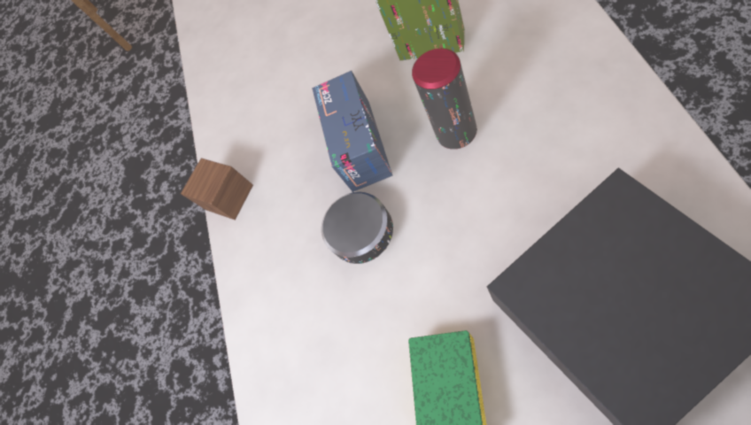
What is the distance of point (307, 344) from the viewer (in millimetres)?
594

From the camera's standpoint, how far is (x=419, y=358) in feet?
1.67

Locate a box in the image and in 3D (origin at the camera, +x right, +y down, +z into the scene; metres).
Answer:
(351, 132), at (-0.030, -0.097, 0.609)

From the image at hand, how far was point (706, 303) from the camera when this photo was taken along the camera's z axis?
42.9 centimetres

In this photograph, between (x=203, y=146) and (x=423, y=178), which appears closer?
(x=423, y=178)

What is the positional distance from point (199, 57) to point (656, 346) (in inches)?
31.58

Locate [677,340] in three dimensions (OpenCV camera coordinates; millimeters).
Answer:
(256, 108, 425)

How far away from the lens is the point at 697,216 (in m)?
0.52

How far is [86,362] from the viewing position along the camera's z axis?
1437 mm

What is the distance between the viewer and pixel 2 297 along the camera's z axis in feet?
5.42

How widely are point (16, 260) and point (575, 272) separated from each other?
1.87 metres

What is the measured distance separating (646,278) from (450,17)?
1.280ft

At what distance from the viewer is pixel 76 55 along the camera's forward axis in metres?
2.08

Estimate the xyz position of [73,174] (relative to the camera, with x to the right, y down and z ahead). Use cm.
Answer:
(-107.4, -13.4, 178.5)

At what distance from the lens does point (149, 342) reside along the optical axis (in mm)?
1397

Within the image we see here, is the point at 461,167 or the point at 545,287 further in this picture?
the point at 461,167

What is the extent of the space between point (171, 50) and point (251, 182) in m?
1.43

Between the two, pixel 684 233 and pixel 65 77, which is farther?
pixel 65 77
